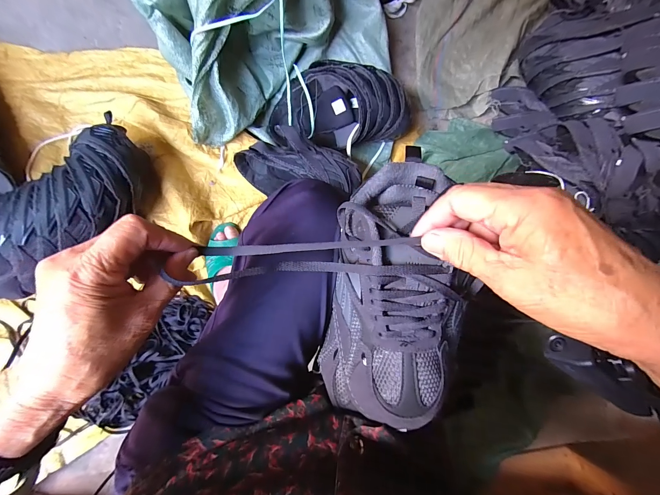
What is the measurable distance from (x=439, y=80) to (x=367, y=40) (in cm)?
22.1

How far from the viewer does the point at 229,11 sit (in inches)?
22.82

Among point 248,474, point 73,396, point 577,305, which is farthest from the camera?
point 248,474

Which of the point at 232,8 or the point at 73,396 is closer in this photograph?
the point at 73,396

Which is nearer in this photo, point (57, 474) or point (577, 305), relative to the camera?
point (577, 305)

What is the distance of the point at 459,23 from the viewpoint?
828 millimetres

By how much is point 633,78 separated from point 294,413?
29.57 inches

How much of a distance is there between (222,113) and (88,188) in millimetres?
291

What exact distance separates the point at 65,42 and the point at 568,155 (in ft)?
3.812

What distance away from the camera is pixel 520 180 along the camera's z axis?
72.2 cm

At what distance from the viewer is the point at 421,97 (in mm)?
805

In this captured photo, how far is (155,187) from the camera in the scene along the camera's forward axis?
69.4 cm

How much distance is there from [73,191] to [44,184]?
52mm

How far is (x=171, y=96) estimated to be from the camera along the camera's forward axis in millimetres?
719

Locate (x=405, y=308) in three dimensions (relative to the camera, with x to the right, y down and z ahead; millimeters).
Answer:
(64, 52, 257)

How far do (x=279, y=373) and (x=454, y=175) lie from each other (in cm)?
67.4

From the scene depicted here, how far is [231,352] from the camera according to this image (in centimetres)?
30.2

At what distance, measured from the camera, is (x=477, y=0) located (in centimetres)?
83.9

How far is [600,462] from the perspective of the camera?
2.506 feet

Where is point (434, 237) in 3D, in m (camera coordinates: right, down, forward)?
(0.069, -0.007, 0.200)

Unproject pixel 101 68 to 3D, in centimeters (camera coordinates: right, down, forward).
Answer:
(-52.5, -41.3, 70.0)

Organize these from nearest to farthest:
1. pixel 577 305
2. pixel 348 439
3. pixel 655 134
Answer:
pixel 577 305 < pixel 348 439 < pixel 655 134

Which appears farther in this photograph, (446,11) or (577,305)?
(446,11)
